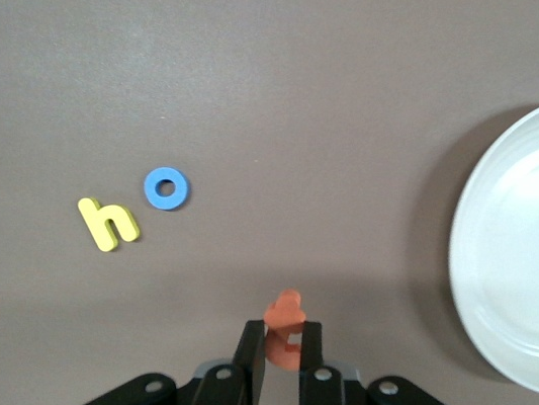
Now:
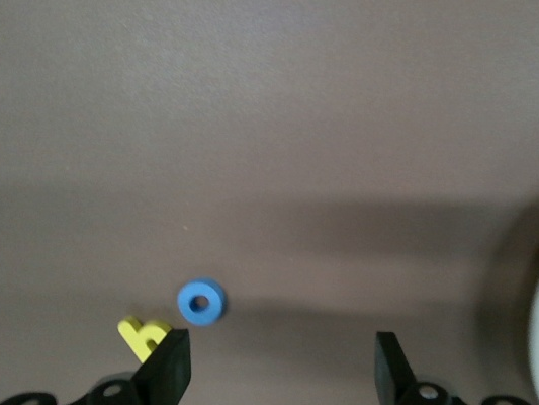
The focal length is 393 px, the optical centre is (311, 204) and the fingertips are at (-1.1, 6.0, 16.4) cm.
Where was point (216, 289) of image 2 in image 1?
[183, 176]
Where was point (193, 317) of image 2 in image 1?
[157, 200]
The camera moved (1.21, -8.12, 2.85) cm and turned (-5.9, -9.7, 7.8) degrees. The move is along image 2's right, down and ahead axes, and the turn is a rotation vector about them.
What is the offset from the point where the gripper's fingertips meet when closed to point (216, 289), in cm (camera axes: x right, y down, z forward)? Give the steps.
Same point in image 1: (183, 176)
Lens distortion: small
Corrected for the turn = (183, 176) rotated by (5.9, 9.7, -7.8) degrees = (247, 150)
Disparity in y = 150 − 289 = -139 px
Pixels from centre = 150 − 204 = -54 px
Depth = (focal length × move down − pixels from centre × move ahead) ÷ disparity = (393 × (-8.12) − (-54) × 2.85) ÷ (-139) = (-3191.16 − (-153.9)) ÷ (-139) = -3037.26 ÷ (-139) = 21.9 cm
Right of the camera = (x − centre x) × depth ÷ focal length = (216 − 311) × 21.9 ÷ 393 = -5.3 cm
Down from the camera = (y − centre y) × depth ÷ focal length = (289 − 204) × 21.9 ÷ 393 = 4.7 cm
Offset = (right, down, depth) − fingertips = (-5.3, 4.7, 21.9) − (-1.1, 6.0, 16.4) = (-4.2, -1.3, 5.5) cm
Would the fingertips close on that exact spot? no
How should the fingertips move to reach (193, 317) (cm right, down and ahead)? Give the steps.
Same point in image 1: (157, 200)
Lens distortion: small
Corrected for the turn = (157, 200) rotated by (5.9, 9.7, -7.8) degrees = (227, 176)
Disparity in y = 176 − 317 = -141 px
Pixels from centre = 176 − 204 = -28 px
Depth = (focal length × move down − pixels from centre × move ahead) ÷ disparity = (393 × (-8.12) − (-28) × 2.85) ÷ (-141) = (-3191.16 − (-79.8)) ÷ (-141) = -3111.36 ÷ (-141) = 22.1 cm
Right of the camera = (x − centre x) × depth ÷ focal length = (193 − 311) × 22.1 ÷ 393 = -6.6 cm
Down from the camera = (y − centre y) × depth ÷ focal length = (317 − 204) × 22.1 ÷ 393 = 6.4 cm
Offset = (right, down, depth) − fingertips = (-6.6, 6.4, 22.1) − (-1.1, 6.0, 16.4) = (-5.5, 0.4, 5.7) cm
Would the fingertips close on that exact spot? no
